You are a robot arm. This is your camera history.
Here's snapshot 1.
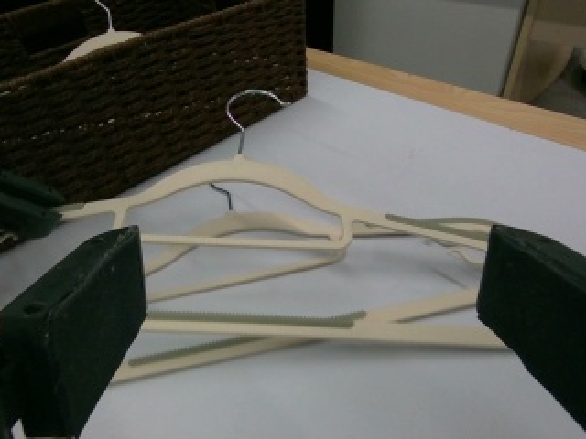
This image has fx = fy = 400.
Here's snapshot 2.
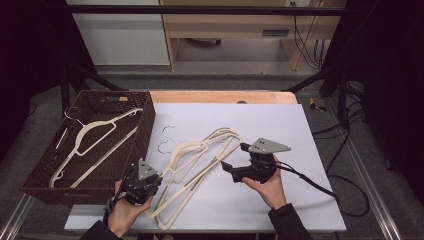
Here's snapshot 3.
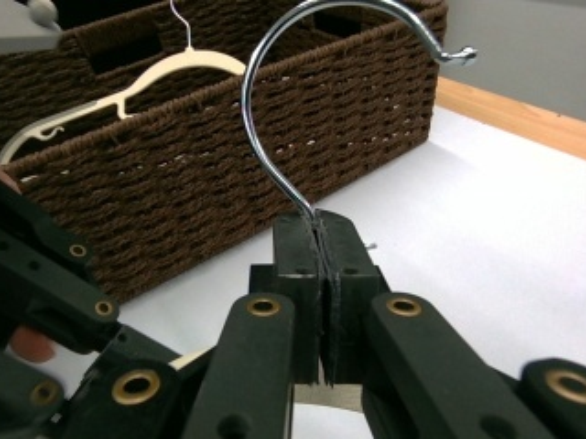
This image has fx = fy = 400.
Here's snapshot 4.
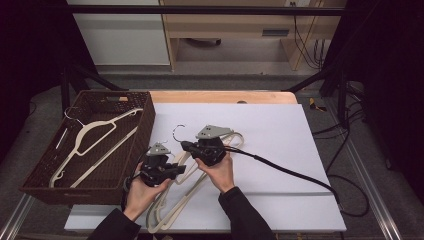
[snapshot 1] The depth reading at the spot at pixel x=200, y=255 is 30.4 centimeters.
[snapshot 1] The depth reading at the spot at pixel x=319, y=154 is 39.0 centimeters.
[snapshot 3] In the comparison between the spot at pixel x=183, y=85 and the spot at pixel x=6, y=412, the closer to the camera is the spot at pixel x=6, y=412.
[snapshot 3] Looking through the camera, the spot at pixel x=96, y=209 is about 22.7 centimeters away.
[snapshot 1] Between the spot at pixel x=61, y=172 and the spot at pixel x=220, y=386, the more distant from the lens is the spot at pixel x=61, y=172.
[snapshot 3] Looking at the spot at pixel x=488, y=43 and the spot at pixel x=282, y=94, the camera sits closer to the spot at pixel x=282, y=94.
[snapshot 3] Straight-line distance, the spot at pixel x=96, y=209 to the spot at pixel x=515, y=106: 43.9 centimeters.
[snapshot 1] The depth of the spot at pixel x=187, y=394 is 22.3 centimeters.
